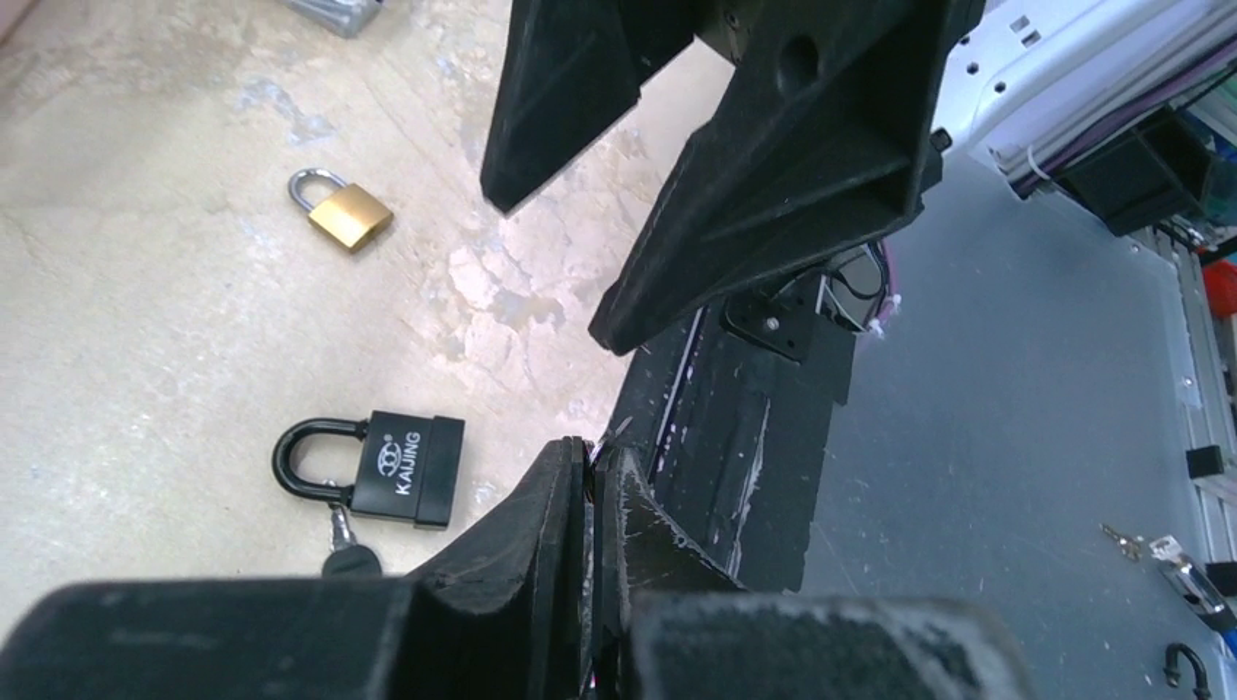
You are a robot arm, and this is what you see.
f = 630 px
**Question:** Sweeping upward from the bottom border of the picture, would the brass padlock @ (349, 215) be reached after the key @ (353, 560)?
**Answer:** yes

**Question:** Discarding the one that sits lower in the picture, which of the brass padlock @ (349, 215) or the key @ (353, 560) is kept?
**Answer:** the brass padlock

